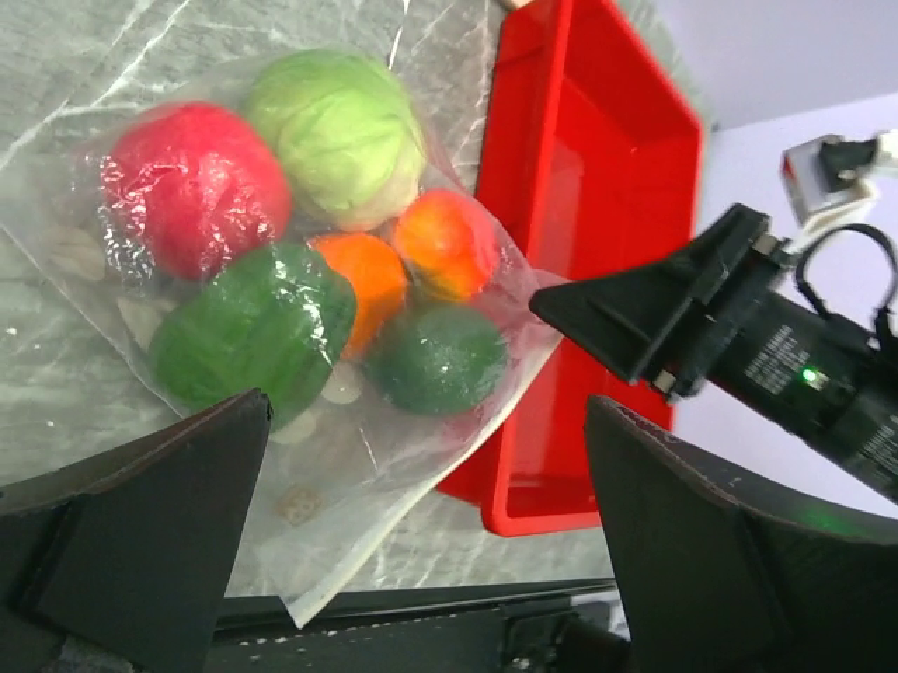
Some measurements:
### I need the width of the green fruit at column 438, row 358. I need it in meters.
0.067m.

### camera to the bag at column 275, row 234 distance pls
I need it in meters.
0.240m.

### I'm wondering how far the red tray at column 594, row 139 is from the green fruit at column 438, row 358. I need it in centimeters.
40.4cm.

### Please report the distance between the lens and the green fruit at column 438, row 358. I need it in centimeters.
28.4cm.

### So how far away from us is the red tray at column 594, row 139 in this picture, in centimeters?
58.1cm.

